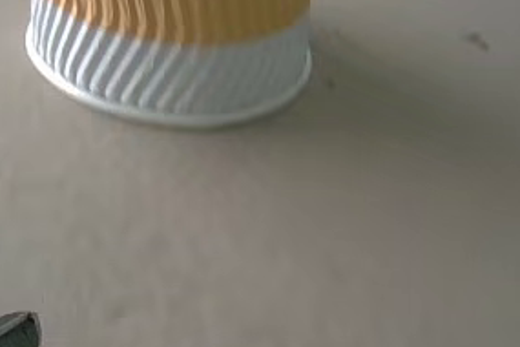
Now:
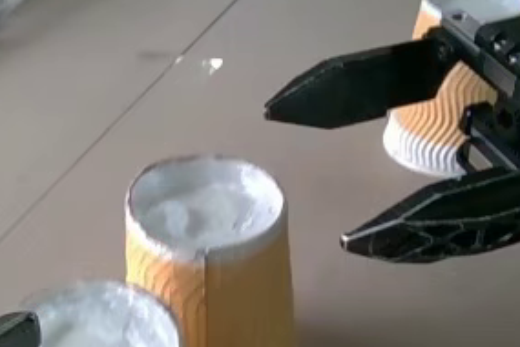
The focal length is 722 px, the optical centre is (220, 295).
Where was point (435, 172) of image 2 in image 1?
out of view
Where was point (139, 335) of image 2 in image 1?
out of view
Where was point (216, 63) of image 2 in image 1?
out of view
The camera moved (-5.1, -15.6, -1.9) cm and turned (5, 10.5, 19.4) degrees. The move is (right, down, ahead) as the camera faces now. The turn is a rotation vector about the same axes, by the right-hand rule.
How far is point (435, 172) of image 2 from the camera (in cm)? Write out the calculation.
In image 1: out of view, so can't triangulate
Depth by eye ≈ 39.4 cm
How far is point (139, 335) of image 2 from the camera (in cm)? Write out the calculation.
In image 1: out of view, so can't triangulate
Depth by eye ≈ 20.0 cm
